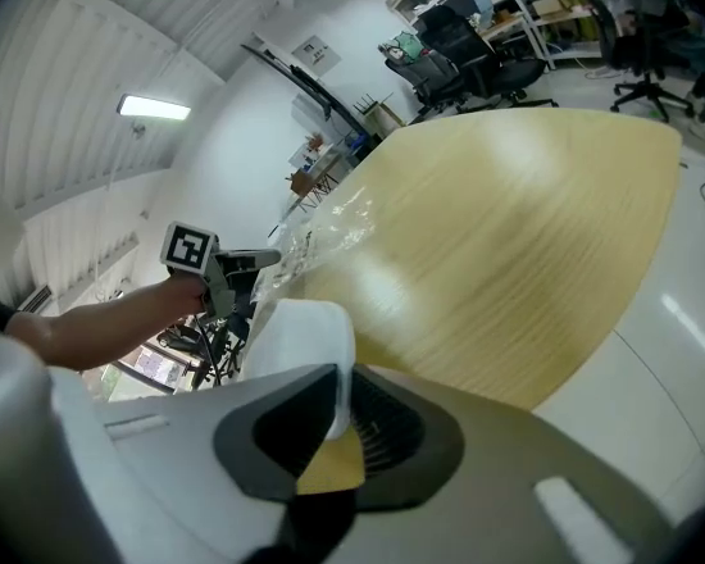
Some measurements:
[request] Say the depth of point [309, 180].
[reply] 129.5 centimetres
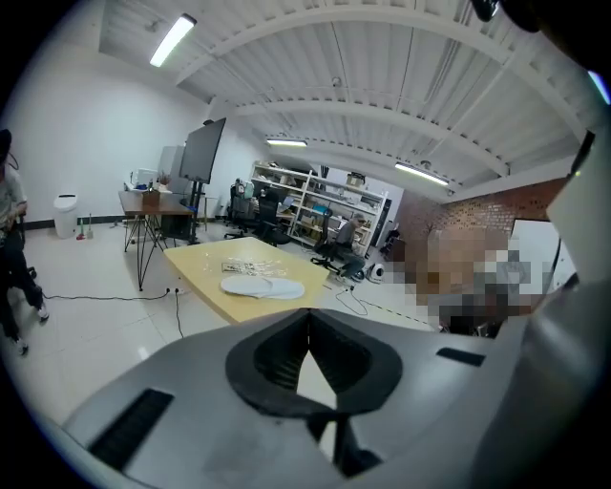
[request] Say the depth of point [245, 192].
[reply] 254.1 centimetres
